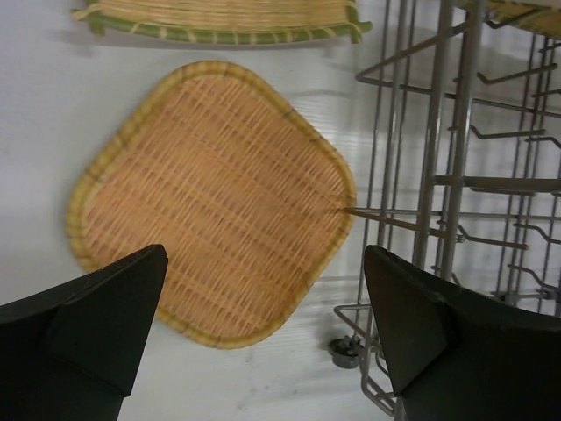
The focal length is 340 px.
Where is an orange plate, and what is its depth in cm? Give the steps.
Location: (210, 202)
Opposite edges: (116, 132), (316, 279)
Span in the image = √((316 - 116)² + (279 - 132)²) = 248 px
Actual span ≈ 19.6 cm
Distance from the camera = focal length · actual span / span in the image = 340 · 19.6 / 248 = 26.9 cm
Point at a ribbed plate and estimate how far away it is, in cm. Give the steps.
Location: (219, 19)
Opposite edges: (83, 22), (370, 22)
Span in the image = 370 - 83 = 287 px
Actual span ≈ 21.3 cm
Distance from the camera = focal length · actual span / span in the image = 340 · 21.3 / 287 = 25.2 cm
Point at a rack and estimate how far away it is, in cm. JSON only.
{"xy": [434, 175], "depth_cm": 19.0}
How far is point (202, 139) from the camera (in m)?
0.271
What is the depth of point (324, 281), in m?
0.333
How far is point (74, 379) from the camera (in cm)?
8.2
